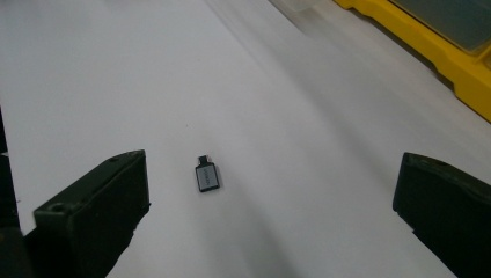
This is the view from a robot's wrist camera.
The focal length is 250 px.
Range to the small dark adapter (cm)? Return JSON.

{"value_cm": 18.1}

Ignore everything else; how wide is the small dark adapter (cm)? Return JSON.

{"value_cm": 1.4}

